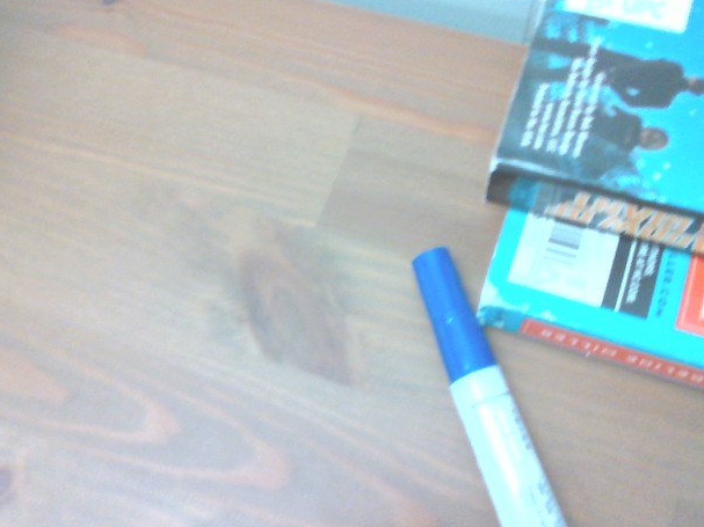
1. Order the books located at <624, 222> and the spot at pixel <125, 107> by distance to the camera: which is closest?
the books located at <624, 222>
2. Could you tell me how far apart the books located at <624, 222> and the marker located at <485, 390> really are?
~2.6 inches
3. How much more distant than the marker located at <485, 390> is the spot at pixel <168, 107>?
~2.1 inches
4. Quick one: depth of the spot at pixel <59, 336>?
~9.7 inches
